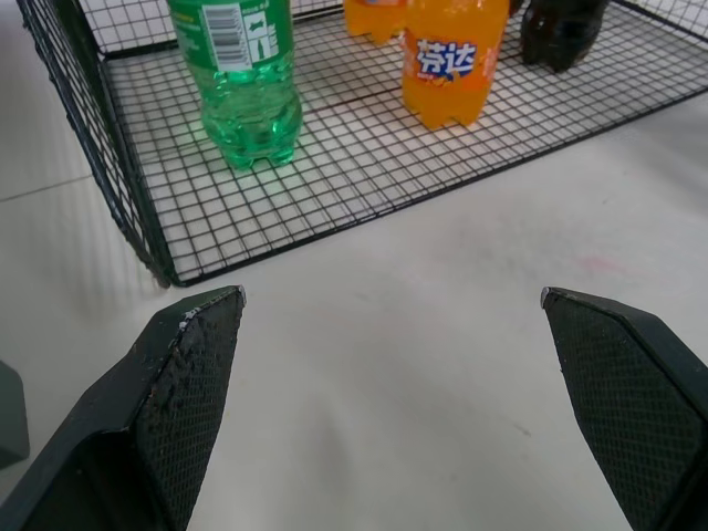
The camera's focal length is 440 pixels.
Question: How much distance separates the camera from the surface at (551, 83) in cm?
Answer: 33.7 cm

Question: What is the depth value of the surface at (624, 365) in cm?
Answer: 7.2 cm

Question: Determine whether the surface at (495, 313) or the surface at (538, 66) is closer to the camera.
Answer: the surface at (495, 313)

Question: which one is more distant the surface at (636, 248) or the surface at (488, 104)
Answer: the surface at (488, 104)

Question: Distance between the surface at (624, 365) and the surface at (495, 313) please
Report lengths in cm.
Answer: 13.5 cm

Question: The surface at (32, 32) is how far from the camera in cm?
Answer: 13.2 cm

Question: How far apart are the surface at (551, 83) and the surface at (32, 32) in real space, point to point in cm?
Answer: 33.3 cm

